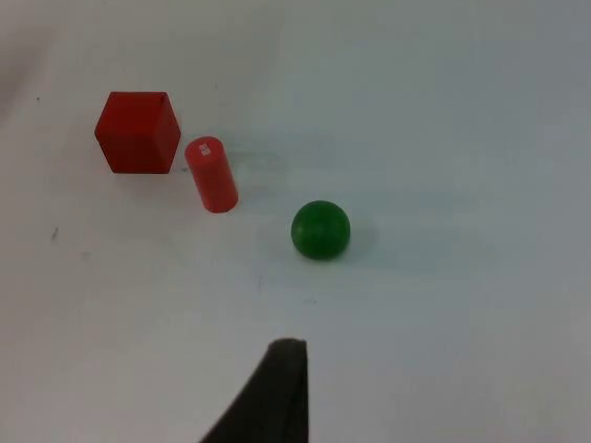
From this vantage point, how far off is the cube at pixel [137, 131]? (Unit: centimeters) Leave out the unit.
50.5
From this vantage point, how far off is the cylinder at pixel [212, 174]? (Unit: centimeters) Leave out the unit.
47.8
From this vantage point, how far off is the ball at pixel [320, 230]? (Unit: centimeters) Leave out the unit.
45.3
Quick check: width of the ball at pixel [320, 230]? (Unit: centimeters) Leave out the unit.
4.3
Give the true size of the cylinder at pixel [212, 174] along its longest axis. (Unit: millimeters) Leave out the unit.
65
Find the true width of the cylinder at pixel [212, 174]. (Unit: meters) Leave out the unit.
0.027
